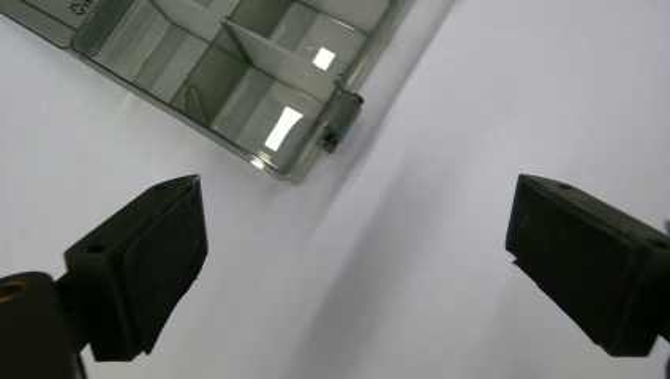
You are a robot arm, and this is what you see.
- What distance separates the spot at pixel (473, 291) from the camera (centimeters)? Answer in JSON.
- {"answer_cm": 16.9}
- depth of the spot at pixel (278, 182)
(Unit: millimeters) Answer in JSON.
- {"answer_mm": 187}
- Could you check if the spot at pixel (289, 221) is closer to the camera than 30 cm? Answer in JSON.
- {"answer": true}
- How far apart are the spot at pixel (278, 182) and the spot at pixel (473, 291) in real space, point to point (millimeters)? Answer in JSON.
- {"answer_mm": 114}
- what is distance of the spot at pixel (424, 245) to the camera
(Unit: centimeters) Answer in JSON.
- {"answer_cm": 17.5}
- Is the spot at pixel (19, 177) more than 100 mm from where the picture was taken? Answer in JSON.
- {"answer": true}
